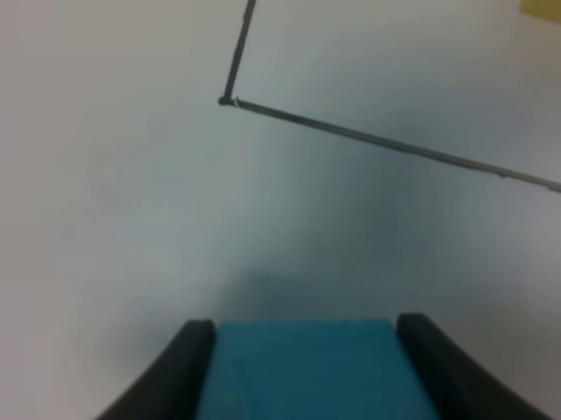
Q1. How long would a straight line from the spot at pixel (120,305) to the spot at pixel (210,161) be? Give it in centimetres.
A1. 5.6

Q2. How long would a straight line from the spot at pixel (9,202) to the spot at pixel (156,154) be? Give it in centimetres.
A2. 5.1

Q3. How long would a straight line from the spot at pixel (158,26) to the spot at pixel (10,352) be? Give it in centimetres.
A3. 11.7

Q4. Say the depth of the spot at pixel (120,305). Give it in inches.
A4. 6.9

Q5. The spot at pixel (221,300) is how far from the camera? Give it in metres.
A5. 0.174

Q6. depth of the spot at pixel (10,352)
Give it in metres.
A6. 0.175

